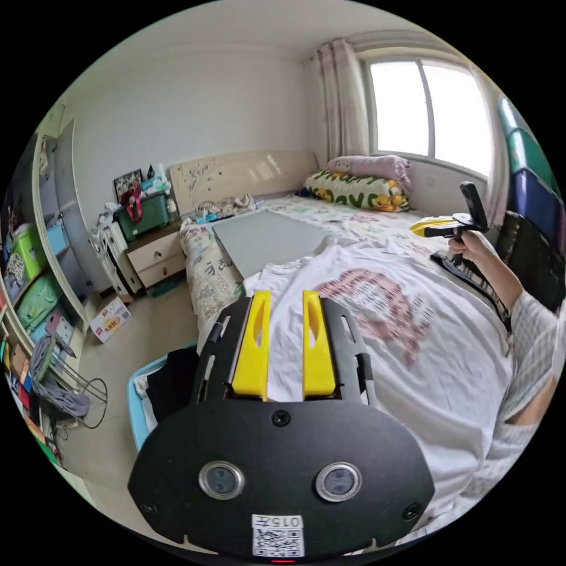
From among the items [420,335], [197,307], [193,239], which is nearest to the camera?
[420,335]

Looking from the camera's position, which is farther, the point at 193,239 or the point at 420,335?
the point at 193,239

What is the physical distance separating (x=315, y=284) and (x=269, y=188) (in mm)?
2251

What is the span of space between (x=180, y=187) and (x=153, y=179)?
14.74 inches

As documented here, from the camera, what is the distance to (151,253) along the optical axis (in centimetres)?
131.4

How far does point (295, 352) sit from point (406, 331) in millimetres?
269

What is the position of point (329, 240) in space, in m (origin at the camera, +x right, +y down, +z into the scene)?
(0.218, -0.234, 0.761)

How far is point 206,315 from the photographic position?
49.3 centimetres

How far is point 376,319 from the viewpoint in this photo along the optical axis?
0.368 meters

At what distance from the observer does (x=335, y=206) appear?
4.945 ft

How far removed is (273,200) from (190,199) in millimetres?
1071

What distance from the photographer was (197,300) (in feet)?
1.880

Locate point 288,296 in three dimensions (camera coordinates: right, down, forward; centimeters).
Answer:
(1.0, 2.3, 47.5)

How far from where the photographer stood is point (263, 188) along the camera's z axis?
7.037ft

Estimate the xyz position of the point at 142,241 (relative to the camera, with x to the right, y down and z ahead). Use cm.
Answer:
(-146.5, -48.7, 129.0)

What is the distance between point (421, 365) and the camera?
0.254 meters

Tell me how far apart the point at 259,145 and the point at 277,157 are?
33.8 cm

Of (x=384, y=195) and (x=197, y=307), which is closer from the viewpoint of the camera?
(x=197, y=307)

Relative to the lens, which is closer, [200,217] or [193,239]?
[193,239]

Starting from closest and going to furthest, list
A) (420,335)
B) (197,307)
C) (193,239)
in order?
1. (420,335)
2. (197,307)
3. (193,239)

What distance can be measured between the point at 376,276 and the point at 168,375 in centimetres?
86.0

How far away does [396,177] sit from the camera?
1235 millimetres

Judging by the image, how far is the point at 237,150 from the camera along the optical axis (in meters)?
1.748
